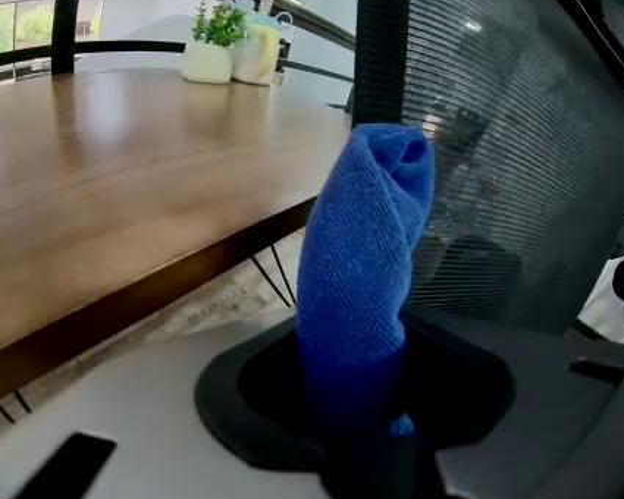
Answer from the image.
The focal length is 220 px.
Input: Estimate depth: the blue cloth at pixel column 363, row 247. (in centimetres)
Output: 7.5 cm
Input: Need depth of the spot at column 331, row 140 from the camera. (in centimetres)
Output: 27.6 cm
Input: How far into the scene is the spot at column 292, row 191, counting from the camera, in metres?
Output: 0.167 m
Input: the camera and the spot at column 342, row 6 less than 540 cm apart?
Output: yes
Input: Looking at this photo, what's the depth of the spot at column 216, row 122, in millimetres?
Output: 227 mm
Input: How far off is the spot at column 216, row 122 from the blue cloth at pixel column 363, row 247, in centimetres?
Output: 24.7 cm
